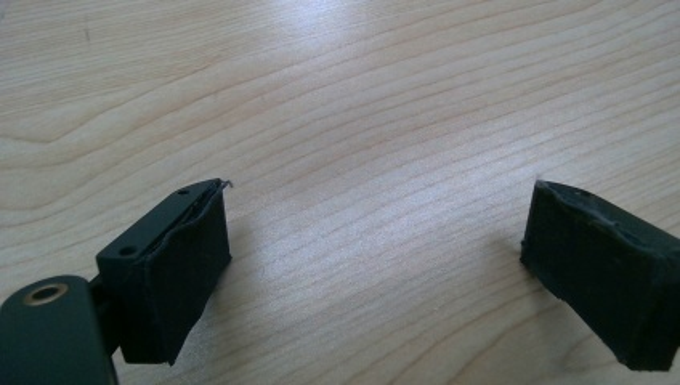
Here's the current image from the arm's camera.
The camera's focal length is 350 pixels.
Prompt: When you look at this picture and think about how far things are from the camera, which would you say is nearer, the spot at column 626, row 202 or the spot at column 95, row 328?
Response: spot at column 95, row 328

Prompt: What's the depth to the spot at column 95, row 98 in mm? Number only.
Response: 126

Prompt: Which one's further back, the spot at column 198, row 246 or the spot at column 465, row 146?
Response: spot at column 465, row 146

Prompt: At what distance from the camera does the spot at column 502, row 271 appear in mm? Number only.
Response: 98

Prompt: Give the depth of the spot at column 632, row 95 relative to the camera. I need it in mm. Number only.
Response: 125

